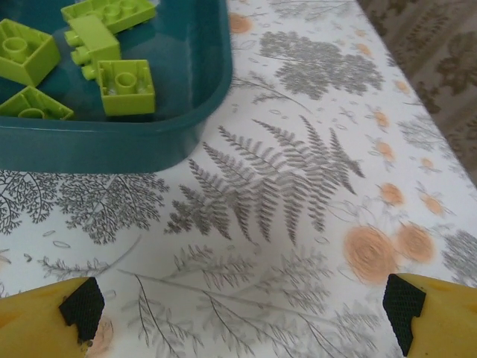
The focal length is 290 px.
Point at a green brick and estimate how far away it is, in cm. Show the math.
Position in the image: (28, 50)
Edge pixels: (15, 81), (34, 29)
Size in pixels = sqrt((34 - 15)**2 + (81 - 29)**2) = 55 px
Actual size ~ 3.6 cm
Distance = focal length * actual size / size in pixels = 290 * 3.6 / 55 = 19.0 cm
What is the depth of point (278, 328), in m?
0.16
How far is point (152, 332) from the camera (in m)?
0.15
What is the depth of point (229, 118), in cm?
22.6
